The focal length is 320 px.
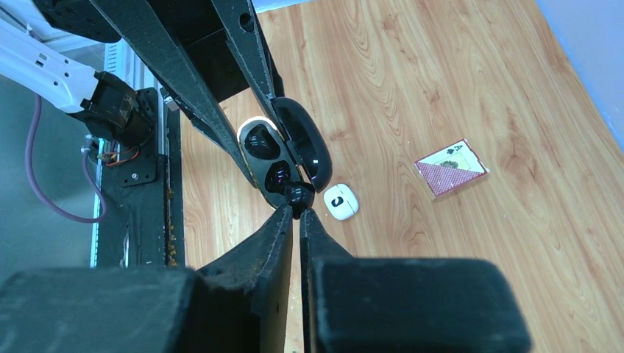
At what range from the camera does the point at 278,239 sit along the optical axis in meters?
0.103

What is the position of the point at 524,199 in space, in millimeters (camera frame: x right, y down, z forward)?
(329, 38, 478)

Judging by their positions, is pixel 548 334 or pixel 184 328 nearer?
pixel 184 328

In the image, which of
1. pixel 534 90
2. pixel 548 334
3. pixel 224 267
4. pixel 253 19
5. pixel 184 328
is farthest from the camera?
pixel 534 90

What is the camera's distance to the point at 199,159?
0.564 metres

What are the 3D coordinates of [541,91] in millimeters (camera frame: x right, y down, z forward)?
(397, -142, 534)

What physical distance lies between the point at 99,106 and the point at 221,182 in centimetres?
21.2

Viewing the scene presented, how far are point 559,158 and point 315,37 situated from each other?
474 millimetres

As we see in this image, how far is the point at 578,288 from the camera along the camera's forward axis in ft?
1.413

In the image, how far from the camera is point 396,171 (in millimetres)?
516

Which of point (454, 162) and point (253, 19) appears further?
point (454, 162)

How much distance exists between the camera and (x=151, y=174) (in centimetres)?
55.4

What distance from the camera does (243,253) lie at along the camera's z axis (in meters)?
0.089

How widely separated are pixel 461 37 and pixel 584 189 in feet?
1.084

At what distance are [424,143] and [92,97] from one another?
51.4 centimetres

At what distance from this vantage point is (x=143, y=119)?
56.0 cm

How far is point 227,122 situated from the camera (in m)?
0.172

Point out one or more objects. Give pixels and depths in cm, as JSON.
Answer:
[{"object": "red card deck", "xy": [449, 168], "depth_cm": 48.7}]
